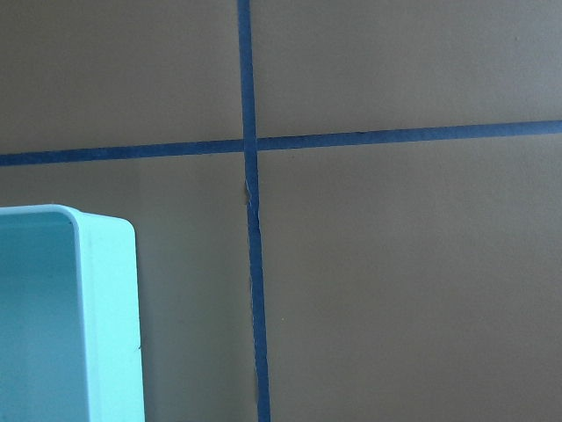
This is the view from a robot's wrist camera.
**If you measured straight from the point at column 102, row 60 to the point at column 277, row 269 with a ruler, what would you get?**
It comes to 222 mm.

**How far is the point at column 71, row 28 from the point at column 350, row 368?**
About 357 mm, straight-line.

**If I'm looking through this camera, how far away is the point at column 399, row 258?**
Looks like 325 mm.

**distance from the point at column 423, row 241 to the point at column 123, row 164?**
Looks like 249 mm.

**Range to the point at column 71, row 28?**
Somewhere near 330 mm.

